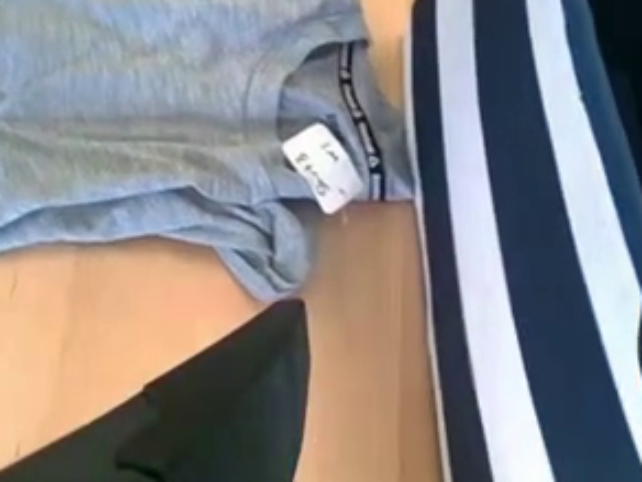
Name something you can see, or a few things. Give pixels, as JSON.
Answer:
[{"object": "striped wall", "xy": [528, 267]}]

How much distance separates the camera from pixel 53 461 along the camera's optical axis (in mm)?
64

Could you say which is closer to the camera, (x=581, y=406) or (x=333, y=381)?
(x=581, y=406)

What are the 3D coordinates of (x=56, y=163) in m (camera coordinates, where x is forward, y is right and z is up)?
(0.397, -0.139, 0.041)

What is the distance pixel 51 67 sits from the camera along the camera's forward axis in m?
0.41

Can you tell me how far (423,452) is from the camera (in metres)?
0.42

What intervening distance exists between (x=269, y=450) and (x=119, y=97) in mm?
362

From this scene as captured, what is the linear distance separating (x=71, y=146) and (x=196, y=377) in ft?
1.15

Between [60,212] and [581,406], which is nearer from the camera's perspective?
[581,406]

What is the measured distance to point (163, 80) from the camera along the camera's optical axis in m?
0.42

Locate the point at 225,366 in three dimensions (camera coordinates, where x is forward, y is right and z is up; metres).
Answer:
(0.082, -0.010, -0.014)

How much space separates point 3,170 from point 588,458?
1.055 ft

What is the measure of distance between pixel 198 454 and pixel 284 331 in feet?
0.09

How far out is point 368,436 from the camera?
1.346 feet

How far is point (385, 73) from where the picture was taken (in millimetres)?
484

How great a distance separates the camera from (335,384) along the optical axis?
0.41m

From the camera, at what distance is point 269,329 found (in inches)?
3.67
